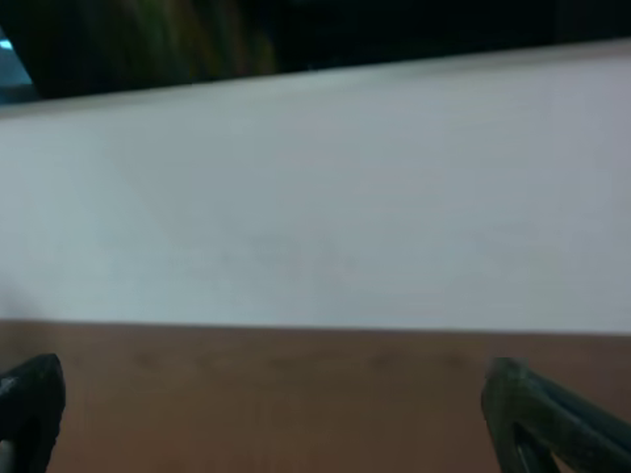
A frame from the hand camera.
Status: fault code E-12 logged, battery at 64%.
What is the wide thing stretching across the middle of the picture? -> A plain white panel or wall
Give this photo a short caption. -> Blurry white panel above a brown surface
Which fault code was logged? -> The fault code logged was E-12.
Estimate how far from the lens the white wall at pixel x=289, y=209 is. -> around 24.0 inches
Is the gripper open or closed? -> Open
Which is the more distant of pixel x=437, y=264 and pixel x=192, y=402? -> pixel x=437, y=264
